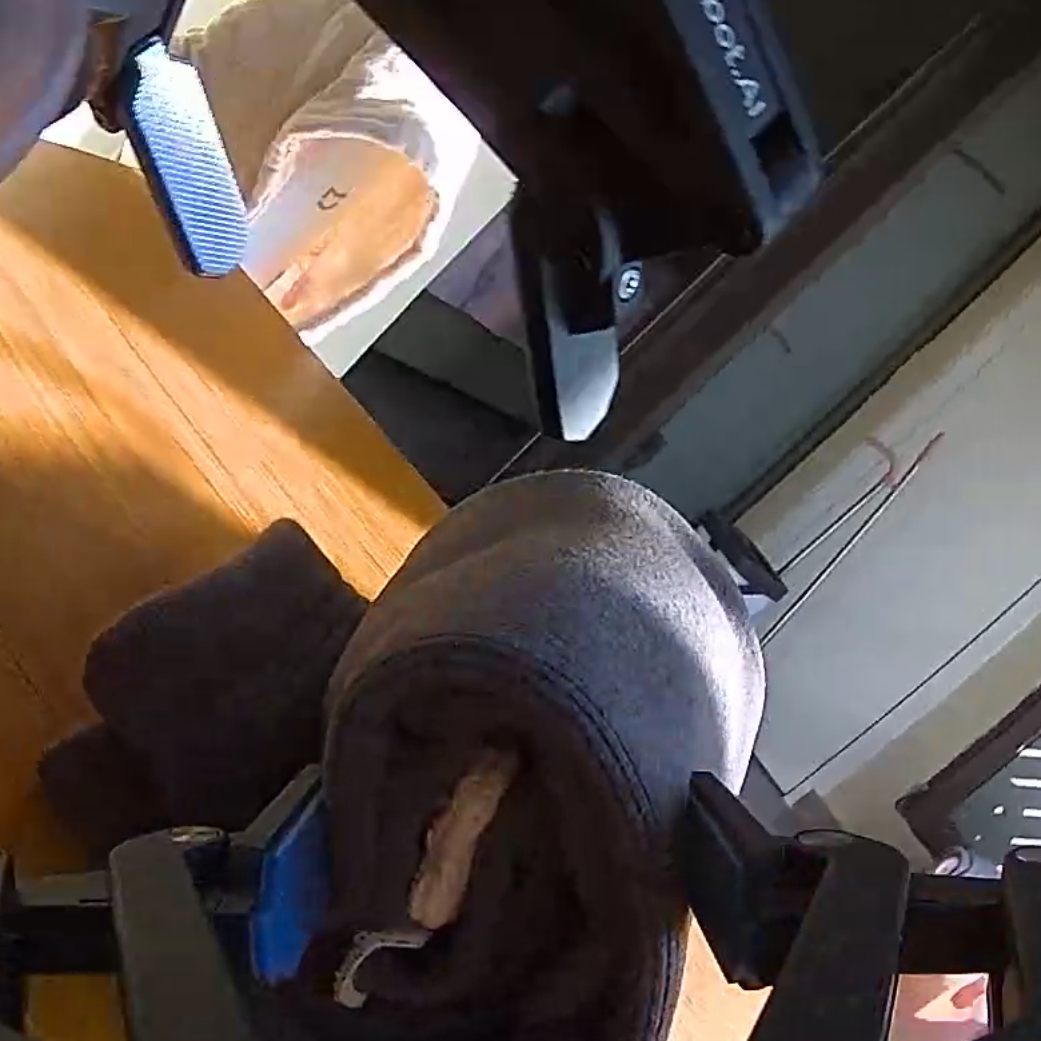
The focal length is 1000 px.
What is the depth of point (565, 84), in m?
0.108
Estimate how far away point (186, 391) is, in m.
0.324
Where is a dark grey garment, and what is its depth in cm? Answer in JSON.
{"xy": [562, 622], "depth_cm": 12.9}
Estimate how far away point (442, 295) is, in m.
2.090
